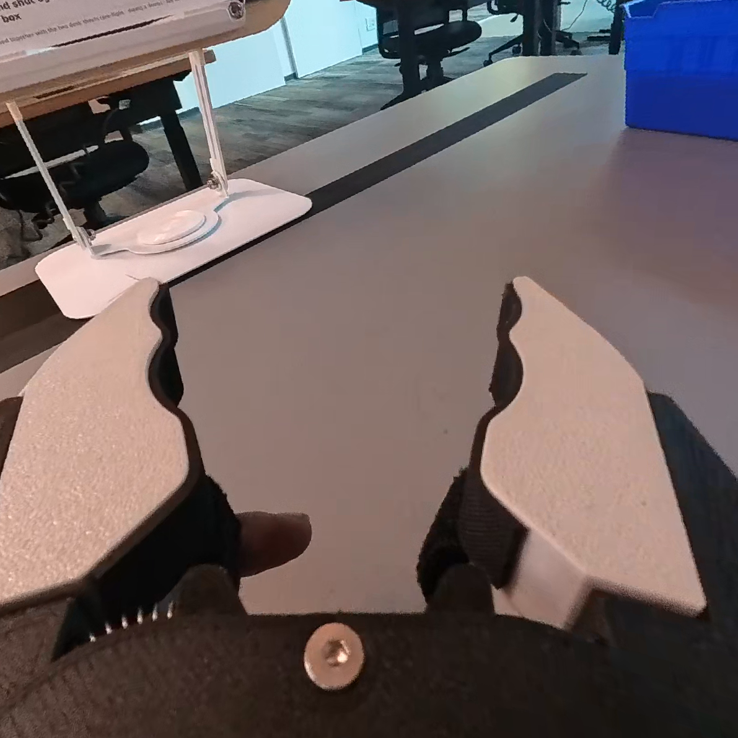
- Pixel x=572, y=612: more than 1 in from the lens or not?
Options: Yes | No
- Yes
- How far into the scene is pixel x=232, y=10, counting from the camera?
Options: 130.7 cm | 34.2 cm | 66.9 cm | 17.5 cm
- 34.2 cm
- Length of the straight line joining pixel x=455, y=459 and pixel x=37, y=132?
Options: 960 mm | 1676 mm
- 1676 mm
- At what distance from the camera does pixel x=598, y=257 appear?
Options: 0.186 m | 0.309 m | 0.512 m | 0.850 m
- 0.309 m
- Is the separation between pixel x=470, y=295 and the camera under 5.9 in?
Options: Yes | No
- No
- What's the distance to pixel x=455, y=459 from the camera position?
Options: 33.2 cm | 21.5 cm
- 21.5 cm
